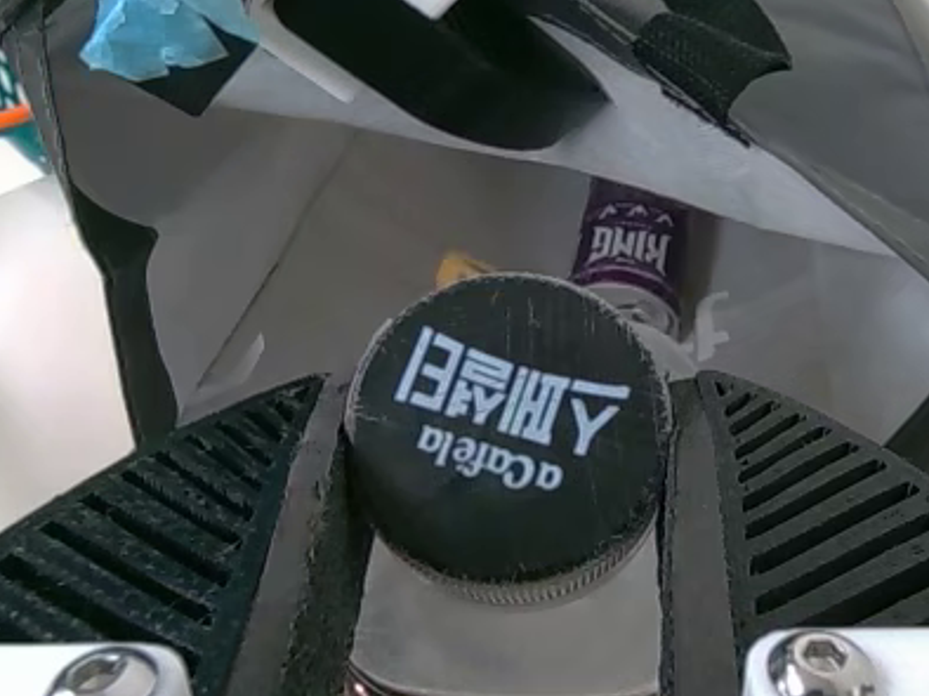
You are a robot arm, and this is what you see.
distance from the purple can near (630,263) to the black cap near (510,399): 0.318 m
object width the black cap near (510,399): 0.036 m
